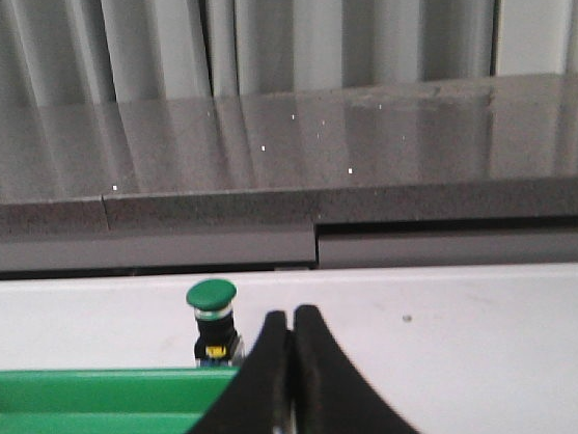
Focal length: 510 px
By my estimate, the spot at (x=441, y=196) is 510 mm from the camera.
In the real scene, the spot at (x=455, y=306) and the spot at (x=15, y=343) are separated by 416 mm, point to point.
Seen from the camera, the spot at (x=121, y=97) lies at a depth of 1059 mm.
